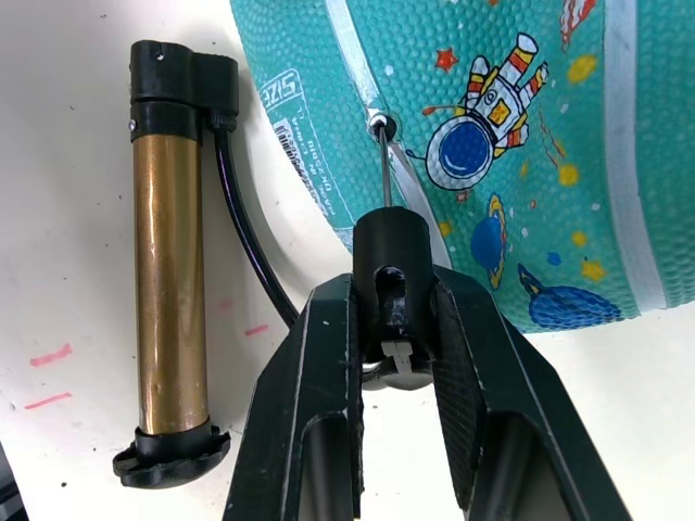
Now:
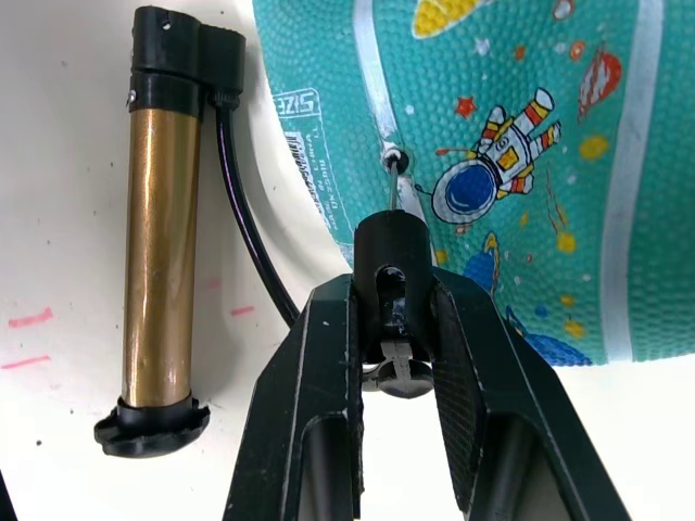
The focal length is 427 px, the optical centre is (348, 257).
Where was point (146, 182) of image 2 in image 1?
[149, 206]
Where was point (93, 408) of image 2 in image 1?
[115, 444]
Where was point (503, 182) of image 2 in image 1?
[498, 139]
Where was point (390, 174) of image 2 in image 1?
[379, 142]
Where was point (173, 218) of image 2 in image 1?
[178, 237]
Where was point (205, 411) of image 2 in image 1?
[225, 437]
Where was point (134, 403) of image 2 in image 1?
[150, 430]
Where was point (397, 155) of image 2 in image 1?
[383, 121]
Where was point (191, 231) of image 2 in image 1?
[198, 250]
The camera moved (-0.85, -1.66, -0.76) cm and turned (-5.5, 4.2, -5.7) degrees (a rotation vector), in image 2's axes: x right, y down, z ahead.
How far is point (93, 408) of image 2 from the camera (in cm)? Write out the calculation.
Match in image 1: (115, 444)
Lens distortion: small
Without the rotation = (115, 444) rotated by (5.5, -4.2, 5.7) degrees = (66, 379)
Disparity in y = 379 - 408 = -29 px
Pixels from centre = 379 - 257 = 122 px
Depth = (focal length * move down - pixels from centre * move ahead) / disparity = (427 * (-1.66) - 122 * (-0.76)) / (-29) = (-708.82 - (-92.72)) / (-29) = -616.1 / (-29) = 21.2 cm
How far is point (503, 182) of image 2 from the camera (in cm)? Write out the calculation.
Match in image 1: (498, 139)
Lens distortion: small
Without the rotation = (498, 139) rotated by (5.5, -4.2, 5.7) degrees = (481, 111)
Disparity in y = 111 - 182 = -71 px
Pixels from centre = 111 - 257 = -146 px
Depth = (focal length * move down - pixels from centre * move ahead) / disparity = (427 * (-1.66) - (-146) * (-0.76)) / (-71) = (-708.82 - 110.96) / (-71) = -819.78 / (-71) = 11.5 cm
